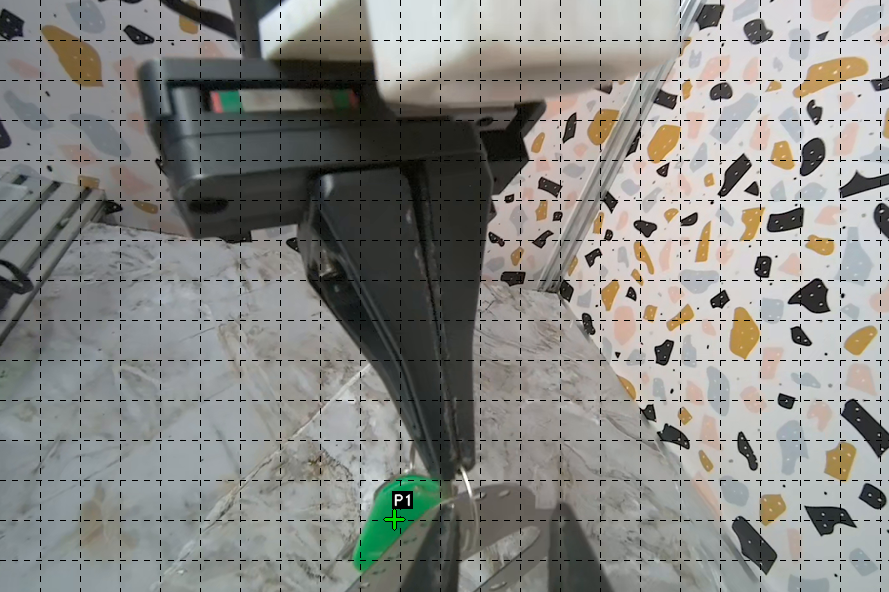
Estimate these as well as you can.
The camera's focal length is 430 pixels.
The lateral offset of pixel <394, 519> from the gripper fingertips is 3.2 cm to the left.
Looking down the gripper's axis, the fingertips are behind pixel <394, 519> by 2.6 cm.
